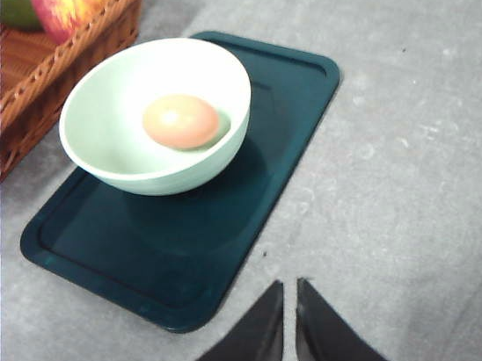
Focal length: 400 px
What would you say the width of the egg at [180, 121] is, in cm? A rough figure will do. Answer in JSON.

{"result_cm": 6}

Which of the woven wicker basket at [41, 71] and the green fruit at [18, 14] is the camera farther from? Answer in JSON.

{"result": "green fruit"}

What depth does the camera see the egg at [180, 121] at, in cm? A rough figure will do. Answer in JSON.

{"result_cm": 30}

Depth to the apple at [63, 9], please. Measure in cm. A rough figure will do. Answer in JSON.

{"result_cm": 34}

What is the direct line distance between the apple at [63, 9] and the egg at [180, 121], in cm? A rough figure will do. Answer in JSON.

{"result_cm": 16}

